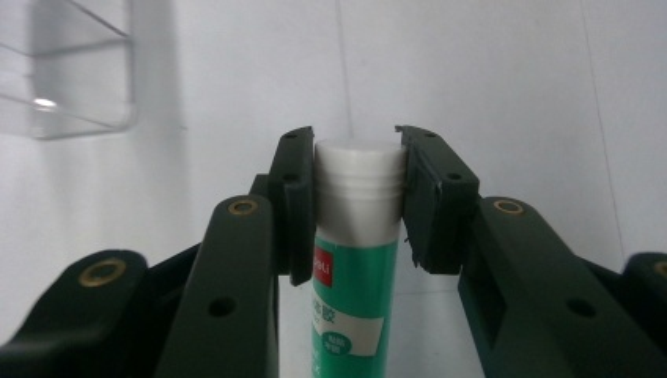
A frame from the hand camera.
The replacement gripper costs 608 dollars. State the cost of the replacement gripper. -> 608 dollars
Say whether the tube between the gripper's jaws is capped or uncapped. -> Capped
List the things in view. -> Gripper, green tube with white cap, clear container
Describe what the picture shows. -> A black two-jaw gripper is around the white cap of a green tube above a pale surface, with a clear container at the upper left.
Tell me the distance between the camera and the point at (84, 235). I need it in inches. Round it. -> ~6 inches
